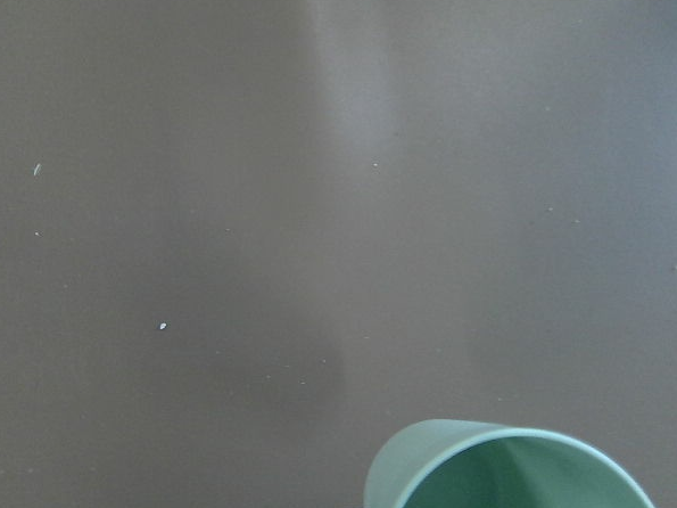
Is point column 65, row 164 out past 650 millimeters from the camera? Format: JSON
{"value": false}
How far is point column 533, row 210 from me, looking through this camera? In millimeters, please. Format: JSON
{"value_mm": 318}
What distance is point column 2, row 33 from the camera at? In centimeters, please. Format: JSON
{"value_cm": 30.6}
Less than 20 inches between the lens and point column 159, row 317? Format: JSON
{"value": true}
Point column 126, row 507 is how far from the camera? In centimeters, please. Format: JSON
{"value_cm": 26.2}
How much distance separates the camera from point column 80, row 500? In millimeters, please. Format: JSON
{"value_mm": 260}
